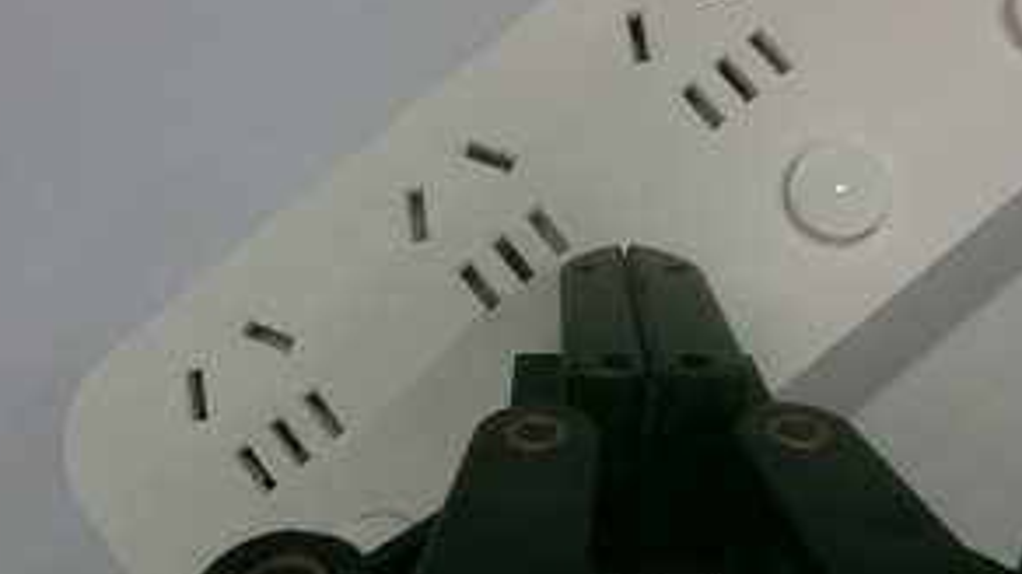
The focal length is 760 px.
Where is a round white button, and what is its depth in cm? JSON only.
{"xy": [838, 194], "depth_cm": 10.7}
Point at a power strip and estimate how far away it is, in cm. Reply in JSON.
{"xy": [355, 246], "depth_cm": 11.2}
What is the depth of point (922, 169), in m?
0.109
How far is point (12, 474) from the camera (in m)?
0.143
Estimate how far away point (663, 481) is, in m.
0.081
